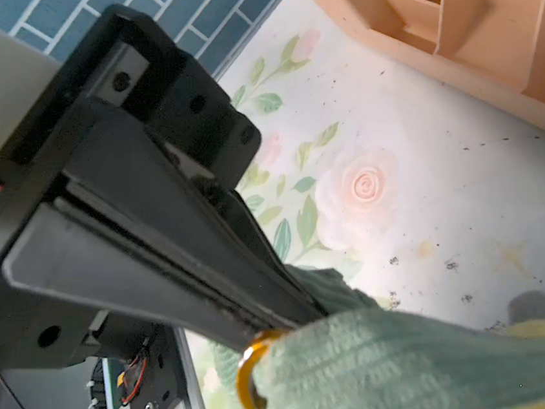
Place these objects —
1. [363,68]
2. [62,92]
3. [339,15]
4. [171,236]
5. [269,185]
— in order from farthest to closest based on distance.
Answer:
1. [269,185]
2. [363,68]
3. [339,15]
4. [62,92]
5. [171,236]

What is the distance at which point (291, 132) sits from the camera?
1.590 feet

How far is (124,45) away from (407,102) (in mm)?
313

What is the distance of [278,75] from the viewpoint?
53.8 centimetres

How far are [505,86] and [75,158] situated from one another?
0.270 metres

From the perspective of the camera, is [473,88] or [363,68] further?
[363,68]

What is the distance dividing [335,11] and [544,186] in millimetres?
234

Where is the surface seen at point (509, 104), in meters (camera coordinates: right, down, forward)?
(0.174, -0.068, 0.293)

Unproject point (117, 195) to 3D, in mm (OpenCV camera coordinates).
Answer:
(-33, -2, 102)

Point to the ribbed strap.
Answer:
(439,379)

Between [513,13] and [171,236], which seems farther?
[513,13]

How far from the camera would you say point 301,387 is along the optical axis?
0.278ft

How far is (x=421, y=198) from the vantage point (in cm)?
34.7

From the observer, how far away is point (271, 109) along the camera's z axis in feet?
1.723

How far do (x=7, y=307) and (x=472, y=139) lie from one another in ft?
1.044

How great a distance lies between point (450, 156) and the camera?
33.9 cm

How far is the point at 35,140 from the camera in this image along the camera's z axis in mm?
124

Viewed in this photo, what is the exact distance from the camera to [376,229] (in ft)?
1.207
